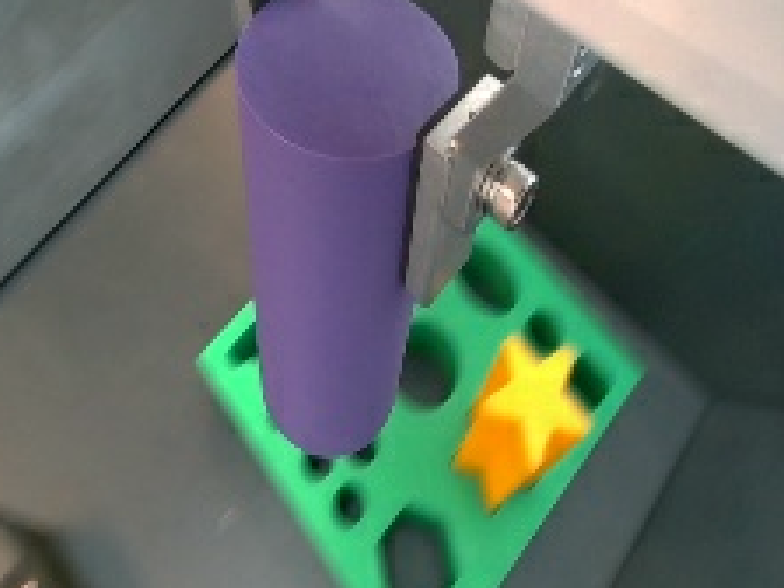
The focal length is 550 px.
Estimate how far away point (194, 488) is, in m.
0.428
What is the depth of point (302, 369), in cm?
15.7
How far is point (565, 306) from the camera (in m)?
0.407
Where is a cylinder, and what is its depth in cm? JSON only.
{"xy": [337, 85], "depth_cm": 11.6}
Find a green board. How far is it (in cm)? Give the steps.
Position in the image: (383, 512)
Edge pixels: (298, 524), (600, 327)
Apparent size = √((600 - 298)² + (524 - 327)²) = 361 px
Actual size ≈ 24.3 cm
Distance = focal length · actual size / apparent size = 550 · 24.3 / 361 = 37.0 cm
